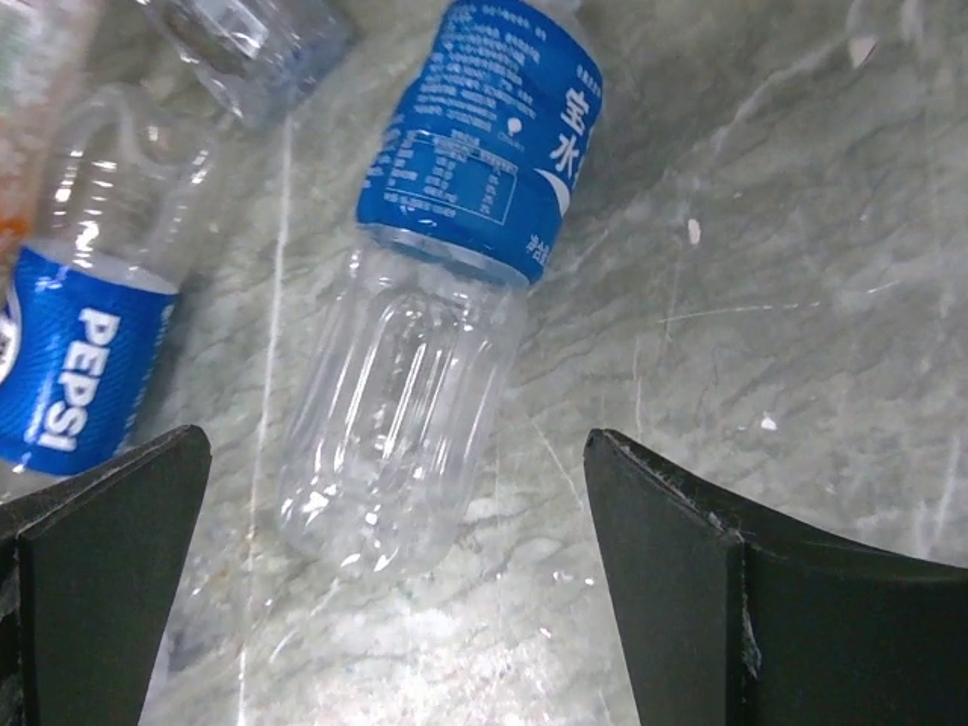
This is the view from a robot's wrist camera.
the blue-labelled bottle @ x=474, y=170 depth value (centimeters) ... 18
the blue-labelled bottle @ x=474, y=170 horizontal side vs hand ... right
